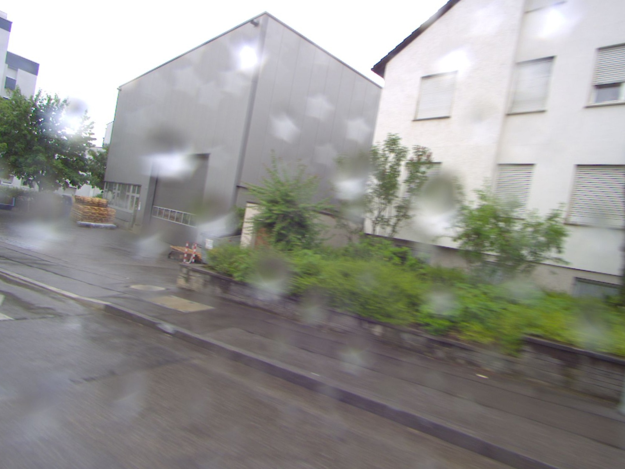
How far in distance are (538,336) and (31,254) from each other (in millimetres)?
13274

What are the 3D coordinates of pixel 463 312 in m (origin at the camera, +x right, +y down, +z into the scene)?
(2.24, 1.11, 5.63)

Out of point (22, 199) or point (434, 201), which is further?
point (22, 199)

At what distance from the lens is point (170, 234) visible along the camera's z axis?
2334 centimetres

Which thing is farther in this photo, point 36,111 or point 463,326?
point 36,111

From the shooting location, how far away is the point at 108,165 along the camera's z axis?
33898 millimetres

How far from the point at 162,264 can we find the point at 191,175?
374 inches

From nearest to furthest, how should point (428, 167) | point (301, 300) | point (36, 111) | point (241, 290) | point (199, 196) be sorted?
point (301, 300)
point (241, 290)
point (428, 167)
point (199, 196)
point (36, 111)

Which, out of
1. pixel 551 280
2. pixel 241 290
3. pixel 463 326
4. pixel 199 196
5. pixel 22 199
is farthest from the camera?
pixel 22 199

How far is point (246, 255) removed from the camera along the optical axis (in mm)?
8072

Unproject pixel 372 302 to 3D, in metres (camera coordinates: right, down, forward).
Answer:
(0.96, 1.04, 6.08)

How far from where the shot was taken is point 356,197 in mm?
10947

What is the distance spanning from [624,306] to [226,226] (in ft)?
46.1

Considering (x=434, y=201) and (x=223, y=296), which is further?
(x=434, y=201)

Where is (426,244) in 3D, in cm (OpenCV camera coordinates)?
(357, 29, 1190)

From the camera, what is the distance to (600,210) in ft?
28.7

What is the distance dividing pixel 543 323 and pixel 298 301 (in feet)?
12.6

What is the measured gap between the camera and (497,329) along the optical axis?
17.8 feet

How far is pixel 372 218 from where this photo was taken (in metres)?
13.4

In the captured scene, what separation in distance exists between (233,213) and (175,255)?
2.90 meters

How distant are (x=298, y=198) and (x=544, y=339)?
5.93m

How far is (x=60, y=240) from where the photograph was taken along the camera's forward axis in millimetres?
17028

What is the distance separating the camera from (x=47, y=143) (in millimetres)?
34168
